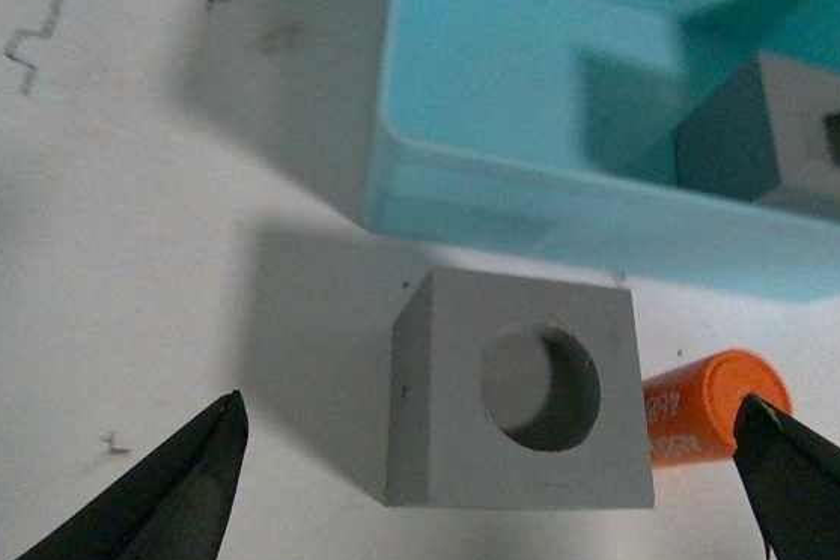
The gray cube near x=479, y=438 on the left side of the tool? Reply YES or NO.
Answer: NO
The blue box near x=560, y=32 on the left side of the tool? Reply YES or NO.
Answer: NO
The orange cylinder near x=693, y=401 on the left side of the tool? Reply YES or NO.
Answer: NO
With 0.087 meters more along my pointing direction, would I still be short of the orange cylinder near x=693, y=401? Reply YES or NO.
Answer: YES
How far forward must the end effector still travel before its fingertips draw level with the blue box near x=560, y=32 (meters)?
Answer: 0.368
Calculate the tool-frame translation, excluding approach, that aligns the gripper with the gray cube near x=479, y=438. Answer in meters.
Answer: right: 0.011 / down: 0.087
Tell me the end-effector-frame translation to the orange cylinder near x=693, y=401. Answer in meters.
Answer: right: 0.105 / down: 0.103 / forward: 0.114
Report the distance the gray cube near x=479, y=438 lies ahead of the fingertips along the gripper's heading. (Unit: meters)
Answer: 0.077
